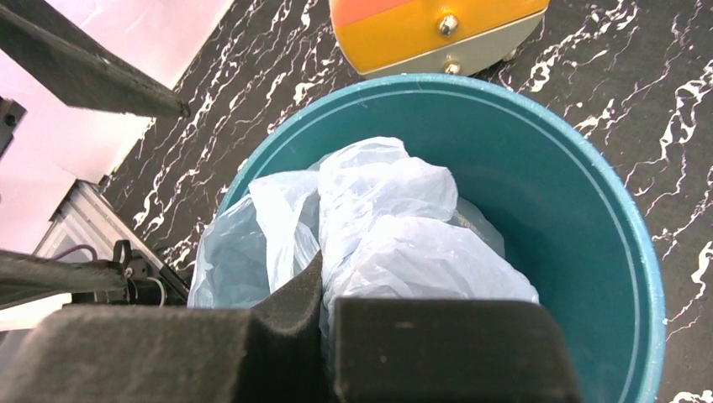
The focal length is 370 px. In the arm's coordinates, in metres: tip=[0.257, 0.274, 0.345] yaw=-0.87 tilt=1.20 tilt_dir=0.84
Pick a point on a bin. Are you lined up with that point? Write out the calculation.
Bin: pixel (533, 174)
Going straight down, the gripper lands at: (440, 295)
Gap right in the picture ≈ 0.091 m
Gap up in the picture ≈ 0.057 m
Picture right, in the arm's axes = (cos(yaw), sin(yaw)) = (cos(-0.87), sin(-0.87)) = (0.645, -0.764)
Picture up, in the arm's axes = (-sin(yaw), cos(yaw)) = (0.764, 0.645)
Move = gap right × picture right + gap up × picture up = 0.091 × (0.645, -0.764) + 0.057 × (0.764, 0.645) = (0.102, -0.033) m
Target = tip + move = (0.257, 0.274) + (0.102, -0.033) = (0.359, 0.241) m
Distance to move = √(0.102² + (-0.033)²) = 0.107 m
Lined up (within 0.02 m)? 0.107 ≥ 0.02, so no
